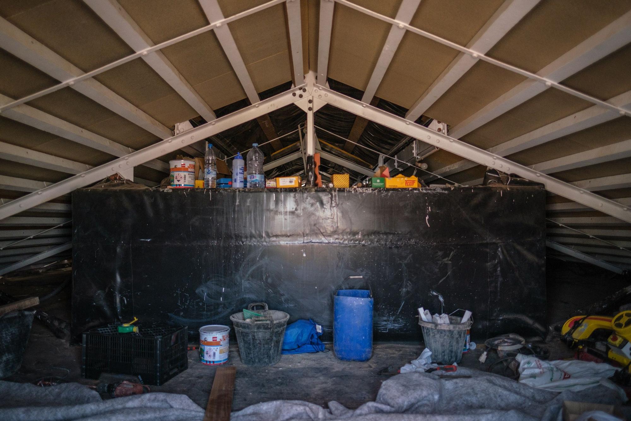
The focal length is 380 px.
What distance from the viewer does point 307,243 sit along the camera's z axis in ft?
11.3

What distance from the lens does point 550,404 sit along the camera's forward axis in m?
1.97

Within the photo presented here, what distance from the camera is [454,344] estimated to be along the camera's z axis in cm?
295

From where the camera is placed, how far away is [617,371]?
235 centimetres

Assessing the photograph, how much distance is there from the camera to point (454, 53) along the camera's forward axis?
7.77ft

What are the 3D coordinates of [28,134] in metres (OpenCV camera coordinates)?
(-1.91, -0.50, 2.55)

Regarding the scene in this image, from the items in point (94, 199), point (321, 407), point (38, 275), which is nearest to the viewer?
point (321, 407)

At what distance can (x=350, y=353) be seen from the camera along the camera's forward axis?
301 cm

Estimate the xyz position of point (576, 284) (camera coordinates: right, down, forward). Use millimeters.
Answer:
(4192, 1195, 6148)

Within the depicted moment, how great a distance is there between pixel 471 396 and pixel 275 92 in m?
2.97

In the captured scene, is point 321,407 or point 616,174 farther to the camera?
point 616,174

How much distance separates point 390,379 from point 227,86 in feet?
8.11

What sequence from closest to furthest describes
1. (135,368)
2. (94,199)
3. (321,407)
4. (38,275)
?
(321,407) → (135,368) → (94,199) → (38,275)

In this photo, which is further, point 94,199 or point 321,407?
point 94,199

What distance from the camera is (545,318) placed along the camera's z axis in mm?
3414

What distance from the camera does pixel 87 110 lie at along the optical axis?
2.58m

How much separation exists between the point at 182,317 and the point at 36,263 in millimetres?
4522

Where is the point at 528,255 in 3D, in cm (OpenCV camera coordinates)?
(191, 40, 343)

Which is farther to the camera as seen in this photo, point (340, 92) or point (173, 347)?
point (340, 92)

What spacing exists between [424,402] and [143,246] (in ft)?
8.41

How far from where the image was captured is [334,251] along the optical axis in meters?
3.44

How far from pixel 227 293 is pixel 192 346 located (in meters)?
0.52

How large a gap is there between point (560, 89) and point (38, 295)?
623 cm
